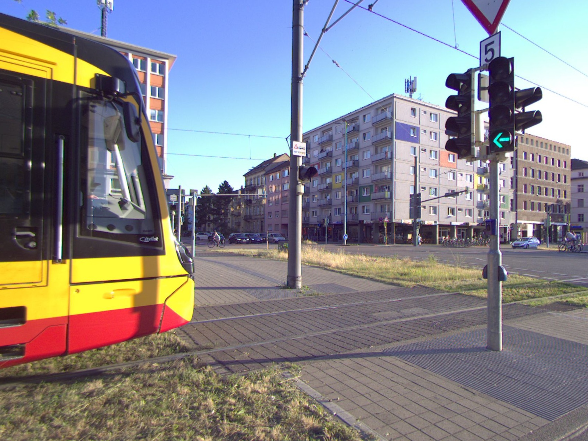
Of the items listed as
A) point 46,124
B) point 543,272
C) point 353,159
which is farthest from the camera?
point 353,159

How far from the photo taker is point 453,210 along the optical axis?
58858 mm

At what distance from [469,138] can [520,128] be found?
26.2 inches

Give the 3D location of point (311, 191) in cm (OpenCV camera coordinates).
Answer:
(350, -541, 7057)

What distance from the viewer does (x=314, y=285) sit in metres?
9.07

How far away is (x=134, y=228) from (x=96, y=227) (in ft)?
1.29

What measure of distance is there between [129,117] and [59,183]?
0.87 m

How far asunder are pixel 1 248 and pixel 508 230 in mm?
78221

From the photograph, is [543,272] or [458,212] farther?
[458,212]

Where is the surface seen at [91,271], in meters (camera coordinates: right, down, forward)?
(-1.93, 0.47, 3.48)

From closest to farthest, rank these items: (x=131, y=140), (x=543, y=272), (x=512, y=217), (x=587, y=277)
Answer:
(x=131, y=140), (x=587, y=277), (x=543, y=272), (x=512, y=217)

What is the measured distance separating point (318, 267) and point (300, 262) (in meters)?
1.37

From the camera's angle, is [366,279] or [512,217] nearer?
[366,279]

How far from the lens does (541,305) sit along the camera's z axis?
23.3 feet

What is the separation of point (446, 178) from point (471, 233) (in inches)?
396

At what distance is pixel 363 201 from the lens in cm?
5732

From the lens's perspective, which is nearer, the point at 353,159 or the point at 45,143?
the point at 45,143

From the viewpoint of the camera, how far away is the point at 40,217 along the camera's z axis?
127 inches

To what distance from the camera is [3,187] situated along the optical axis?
13.7 ft

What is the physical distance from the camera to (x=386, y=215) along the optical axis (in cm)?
5077

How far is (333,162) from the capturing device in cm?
6462

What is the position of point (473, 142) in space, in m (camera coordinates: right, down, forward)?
(2.40, -1.00, 4.83)

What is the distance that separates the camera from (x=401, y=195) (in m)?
53.0
